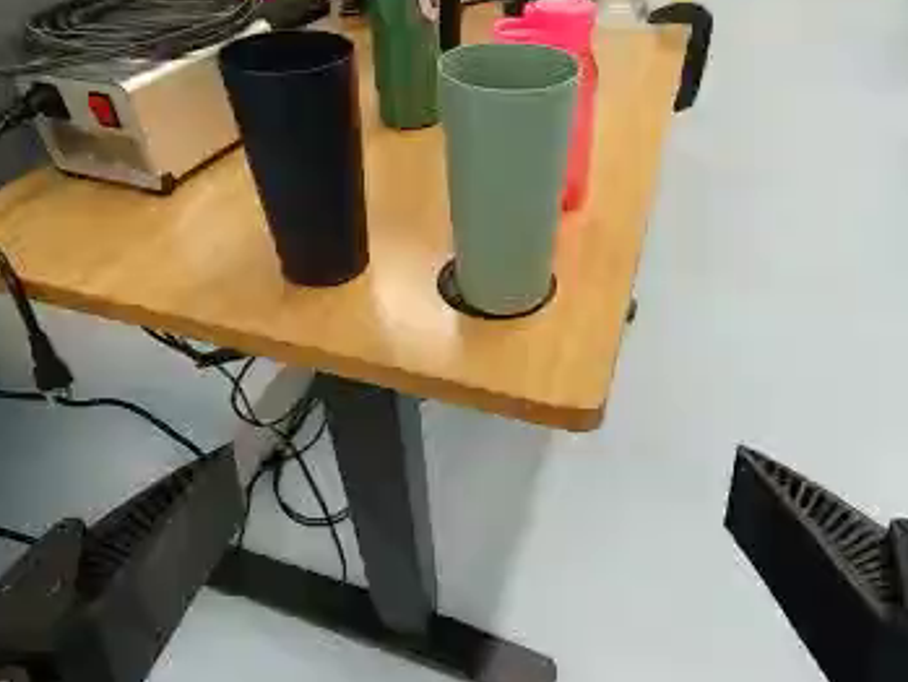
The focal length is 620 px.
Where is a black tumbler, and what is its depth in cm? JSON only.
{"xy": [292, 84], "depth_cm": 37.2}
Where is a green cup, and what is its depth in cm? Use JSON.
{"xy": [506, 97], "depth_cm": 34.1}
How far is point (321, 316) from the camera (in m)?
0.45
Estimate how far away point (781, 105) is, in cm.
257.5
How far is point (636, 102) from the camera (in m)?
0.76
